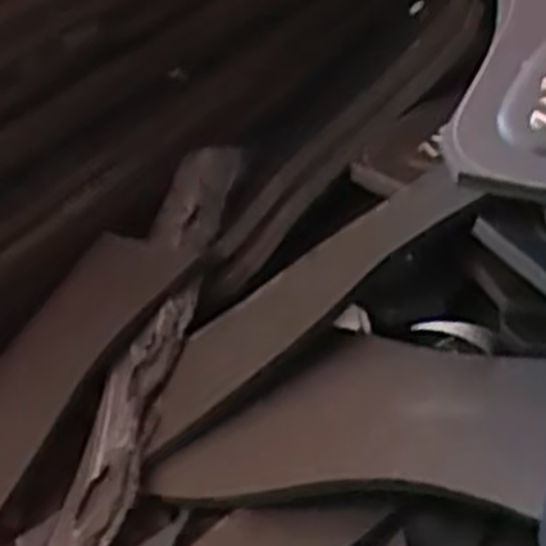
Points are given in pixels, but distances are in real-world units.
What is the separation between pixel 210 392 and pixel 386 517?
0.105 m

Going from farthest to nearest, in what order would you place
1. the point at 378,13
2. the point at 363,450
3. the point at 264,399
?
the point at 378,13
the point at 264,399
the point at 363,450

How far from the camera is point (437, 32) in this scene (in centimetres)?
59.4

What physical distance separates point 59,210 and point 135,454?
152 millimetres

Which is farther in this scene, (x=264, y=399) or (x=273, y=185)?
(x=273, y=185)

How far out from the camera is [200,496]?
49.6 centimetres

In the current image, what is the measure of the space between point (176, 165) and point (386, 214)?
0.157 meters

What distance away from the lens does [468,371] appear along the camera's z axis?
0.470 metres

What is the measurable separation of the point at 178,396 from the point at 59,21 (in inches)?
8.25

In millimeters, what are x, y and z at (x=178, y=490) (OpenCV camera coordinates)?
(-46, 106, 502)

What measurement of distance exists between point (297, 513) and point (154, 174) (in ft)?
0.726

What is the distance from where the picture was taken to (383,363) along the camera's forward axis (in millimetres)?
492

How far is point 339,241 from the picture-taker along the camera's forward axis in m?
0.513

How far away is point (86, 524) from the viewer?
495mm

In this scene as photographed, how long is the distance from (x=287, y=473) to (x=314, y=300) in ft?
0.290

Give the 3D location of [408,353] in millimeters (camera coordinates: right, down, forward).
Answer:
(66, 39, 490)

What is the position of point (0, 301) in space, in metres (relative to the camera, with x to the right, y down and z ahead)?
(-0.145, 0.015, 0.558)

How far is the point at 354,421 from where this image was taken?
474 mm

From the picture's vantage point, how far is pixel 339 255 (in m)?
0.512

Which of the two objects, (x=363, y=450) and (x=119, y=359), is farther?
(x=119, y=359)

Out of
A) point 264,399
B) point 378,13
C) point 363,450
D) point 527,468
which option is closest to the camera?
point 527,468

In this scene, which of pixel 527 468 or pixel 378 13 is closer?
pixel 527 468

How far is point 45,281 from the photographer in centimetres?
57.0
